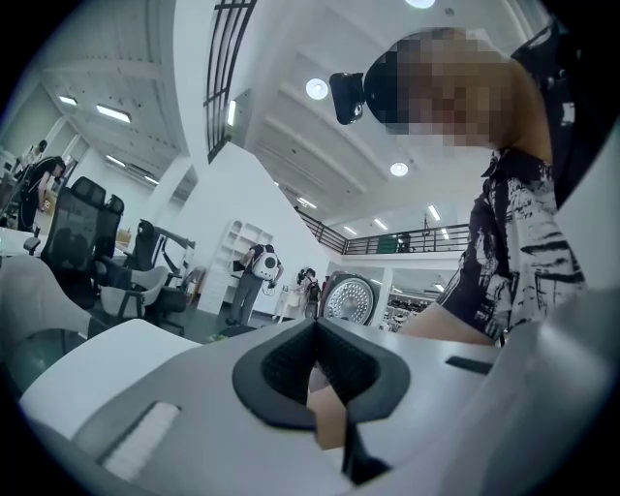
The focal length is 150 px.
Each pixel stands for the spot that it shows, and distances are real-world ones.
I'm wondering how far pixel (270, 197) is from pixel (181, 287). Reply in plain English.
Answer:
Around 274 cm, point to point.
Report the depth value at pixel (181, 287). Reply in plain English.
Answer:
I'd estimate 205 cm.
Give me the direct distance from pixel (402, 200) to pixel (420, 243). Reply in plain English.
Answer:
roughly 191 cm
What's the z-distance of pixel (270, 197) from the camera? Reply in plain English.
Answer:
About 345 cm.
How far do you reckon pixel (394, 315) is from pixel (207, 213)? Reply in plain English.
Answer:
Looks like 576 cm.
what is distance of pixel (402, 200) to the camera
Reply in plain English.
Answer:
515 cm or so.
How far from the camera would you say pixel (207, 213) is? Reply in plain English.
Answer:
Its depth is about 268 cm.
Which is at less depth: pixel (420, 243) or pixel (386, 229)? Reply in plain English.
Answer:
Pixel (420, 243), by the look of it.
